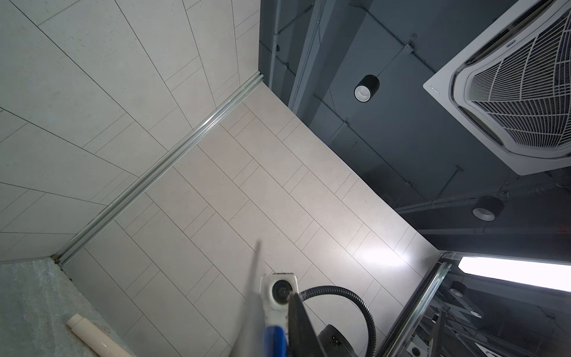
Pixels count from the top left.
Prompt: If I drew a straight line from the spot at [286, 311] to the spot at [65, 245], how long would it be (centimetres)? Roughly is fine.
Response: 90 centimetres

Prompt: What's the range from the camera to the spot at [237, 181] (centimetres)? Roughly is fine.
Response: 78 centimetres

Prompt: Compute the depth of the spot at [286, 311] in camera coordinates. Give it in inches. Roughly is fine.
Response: 4 inches

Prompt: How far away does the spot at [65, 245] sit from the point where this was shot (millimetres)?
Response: 655 millimetres

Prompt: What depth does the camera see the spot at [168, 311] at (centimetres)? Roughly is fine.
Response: 68 centimetres

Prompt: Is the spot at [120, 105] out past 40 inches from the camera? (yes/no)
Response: no

